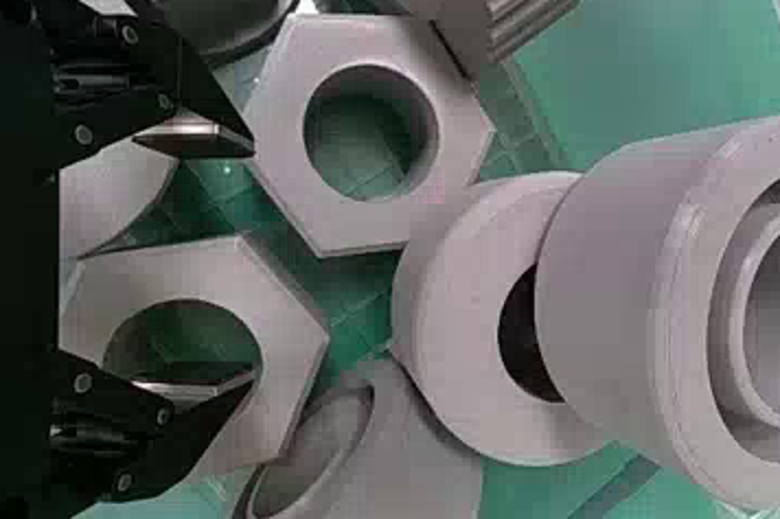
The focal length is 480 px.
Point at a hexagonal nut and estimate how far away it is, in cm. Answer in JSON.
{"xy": [373, 55], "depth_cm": 17.4}
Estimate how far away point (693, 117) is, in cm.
17.3
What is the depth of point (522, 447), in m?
0.149
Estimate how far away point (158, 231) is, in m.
0.208
